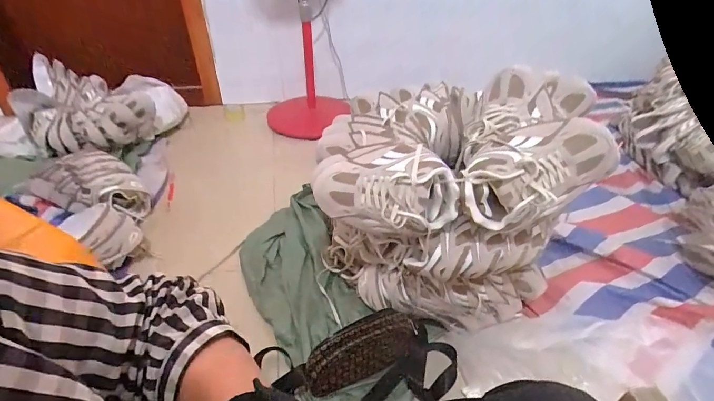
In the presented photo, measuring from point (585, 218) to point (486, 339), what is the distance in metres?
0.618

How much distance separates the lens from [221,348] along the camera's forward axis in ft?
0.900

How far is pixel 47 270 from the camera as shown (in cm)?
23.2

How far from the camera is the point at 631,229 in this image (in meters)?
1.167

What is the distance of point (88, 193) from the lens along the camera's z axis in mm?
1200

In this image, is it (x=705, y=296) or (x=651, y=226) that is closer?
(x=705, y=296)

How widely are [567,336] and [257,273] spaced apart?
2.691 feet

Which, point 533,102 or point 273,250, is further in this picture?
point 273,250

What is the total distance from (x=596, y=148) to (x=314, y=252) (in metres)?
0.774

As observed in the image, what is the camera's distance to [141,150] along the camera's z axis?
1639mm

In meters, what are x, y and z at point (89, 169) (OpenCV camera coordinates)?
(-0.911, -0.107, 1.272)

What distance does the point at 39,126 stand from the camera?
1.510 meters

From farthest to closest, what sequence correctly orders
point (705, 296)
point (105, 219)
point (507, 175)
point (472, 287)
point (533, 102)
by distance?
point (105, 219)
point (705, 296)
point (472, 287)
point (533, 102)
point (507, 175)

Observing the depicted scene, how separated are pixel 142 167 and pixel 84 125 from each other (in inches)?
10.82

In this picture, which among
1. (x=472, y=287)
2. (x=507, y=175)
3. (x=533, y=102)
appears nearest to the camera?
(x=507, y=175)

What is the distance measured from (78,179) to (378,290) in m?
1.055

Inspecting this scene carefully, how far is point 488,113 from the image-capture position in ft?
2.396

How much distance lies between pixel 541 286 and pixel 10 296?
2.957 ft

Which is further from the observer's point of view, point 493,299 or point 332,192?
point 493,299

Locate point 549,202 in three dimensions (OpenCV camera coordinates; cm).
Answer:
(32.8, 0.3, 63.6)

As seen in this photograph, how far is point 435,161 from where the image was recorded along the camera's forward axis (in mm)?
668

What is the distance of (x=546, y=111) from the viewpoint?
2.241 ft

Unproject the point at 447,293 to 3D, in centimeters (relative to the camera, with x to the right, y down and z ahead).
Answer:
(19.9, 20.5, 81.9)
